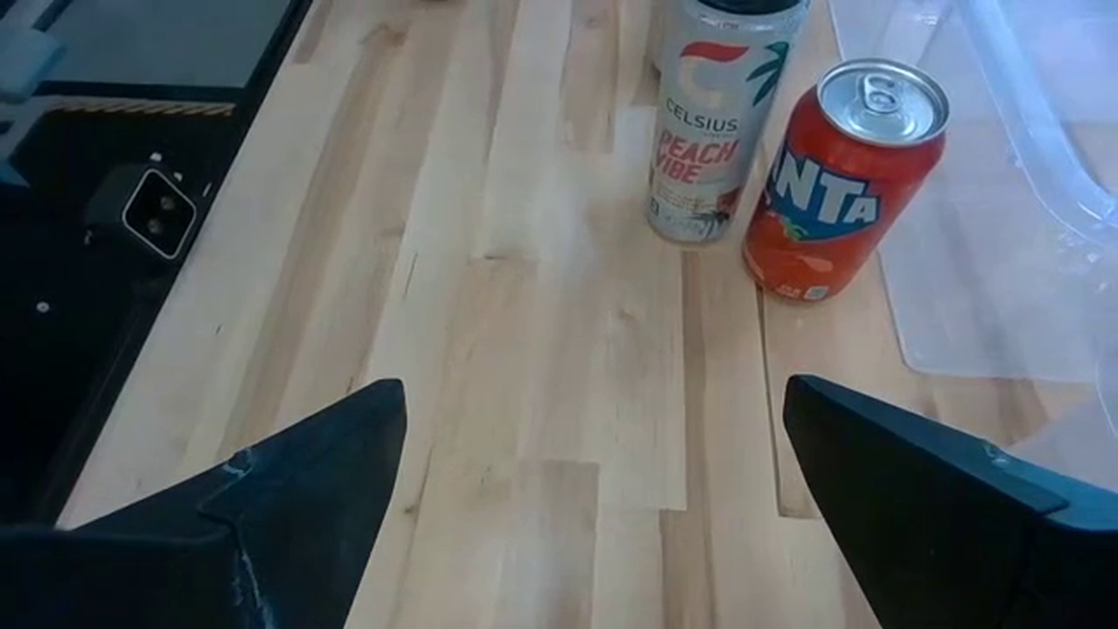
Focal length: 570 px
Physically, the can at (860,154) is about 12.5 centimetres in length.
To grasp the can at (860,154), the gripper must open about 6.2 centimetres.
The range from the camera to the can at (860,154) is 23.2 centimetres.
